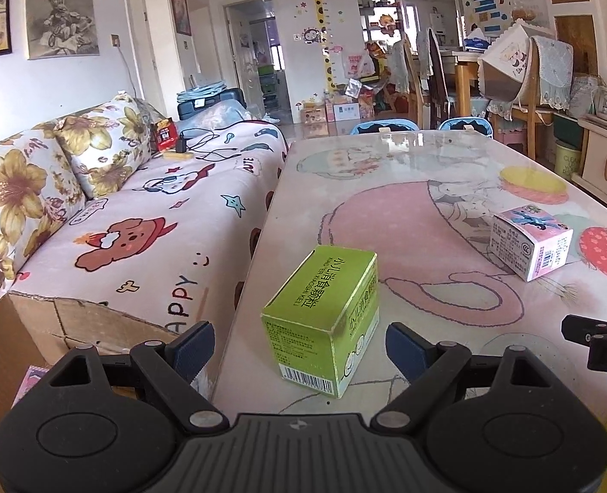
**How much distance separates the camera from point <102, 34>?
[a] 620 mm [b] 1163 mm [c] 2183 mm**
[b] 1163 mm

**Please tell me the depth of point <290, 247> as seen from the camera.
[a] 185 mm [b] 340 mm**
[b] 340 mm

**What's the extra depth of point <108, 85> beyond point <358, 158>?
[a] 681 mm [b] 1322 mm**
[a] 681 mm

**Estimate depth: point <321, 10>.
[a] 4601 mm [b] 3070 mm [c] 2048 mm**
[b] 3070 mm

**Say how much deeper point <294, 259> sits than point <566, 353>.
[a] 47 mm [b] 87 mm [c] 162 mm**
[c] 162 mm

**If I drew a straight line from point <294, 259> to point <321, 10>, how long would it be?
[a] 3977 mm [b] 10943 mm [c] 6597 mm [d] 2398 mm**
[a] 3977 mm

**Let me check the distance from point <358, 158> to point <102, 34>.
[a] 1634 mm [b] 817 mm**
[a] 1634 mm

